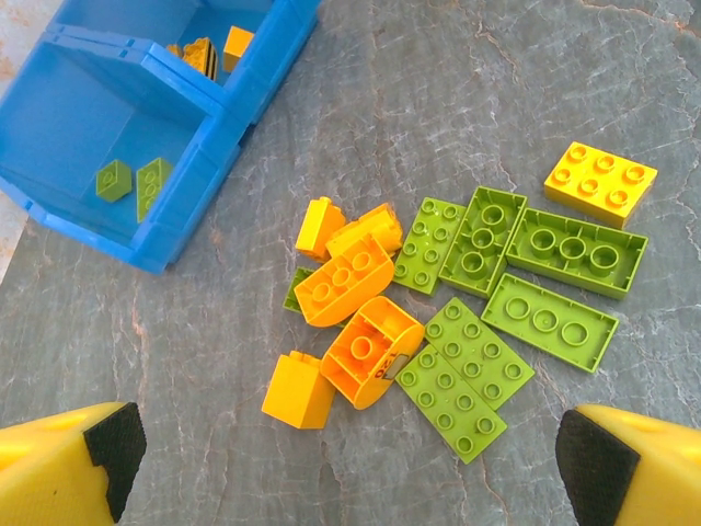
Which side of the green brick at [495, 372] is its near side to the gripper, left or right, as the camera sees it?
Left
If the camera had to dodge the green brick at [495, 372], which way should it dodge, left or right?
Left
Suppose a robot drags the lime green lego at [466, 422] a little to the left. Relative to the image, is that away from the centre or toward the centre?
Toward the centre
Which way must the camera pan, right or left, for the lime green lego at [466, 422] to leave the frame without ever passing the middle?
Left
